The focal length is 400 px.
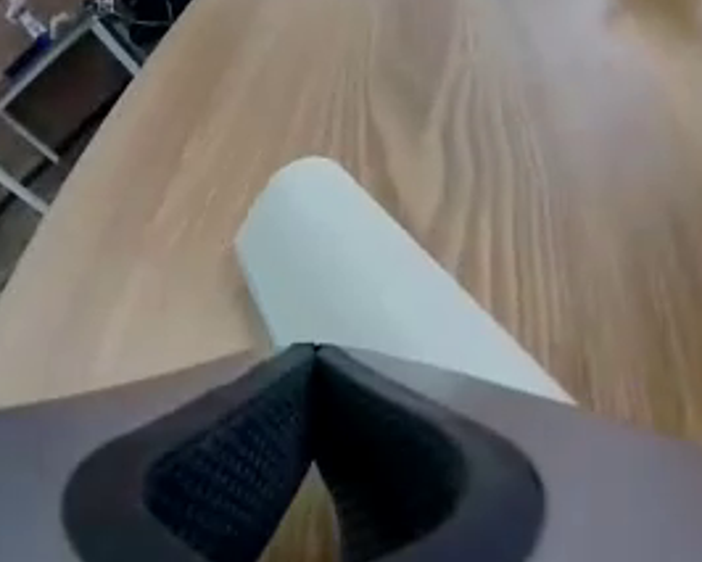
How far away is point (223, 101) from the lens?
282mm

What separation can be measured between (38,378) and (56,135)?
3.30 meters

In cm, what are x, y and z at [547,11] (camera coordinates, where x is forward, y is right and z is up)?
(16.9, 11.1, 13.7)

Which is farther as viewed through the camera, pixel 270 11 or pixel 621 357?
pixel 270 11

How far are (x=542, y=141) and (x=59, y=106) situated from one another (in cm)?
339.6

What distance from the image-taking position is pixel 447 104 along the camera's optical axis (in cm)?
17.5

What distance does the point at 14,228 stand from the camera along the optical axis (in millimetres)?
2324

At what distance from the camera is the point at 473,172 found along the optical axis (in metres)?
0.15

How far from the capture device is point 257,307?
0.571 ft

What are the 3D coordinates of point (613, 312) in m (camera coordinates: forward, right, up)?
(0.113, 0.078, -0.013)

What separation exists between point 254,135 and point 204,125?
0.07 meters

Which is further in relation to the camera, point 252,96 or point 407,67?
point 252,96

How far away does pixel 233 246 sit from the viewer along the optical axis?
199mm

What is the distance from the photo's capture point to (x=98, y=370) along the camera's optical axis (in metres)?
0.21

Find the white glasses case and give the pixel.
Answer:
(373, 270)

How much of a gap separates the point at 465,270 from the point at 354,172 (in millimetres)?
75

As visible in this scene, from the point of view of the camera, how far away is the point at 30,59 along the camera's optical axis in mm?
1558

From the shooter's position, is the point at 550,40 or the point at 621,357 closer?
the point at 621,357
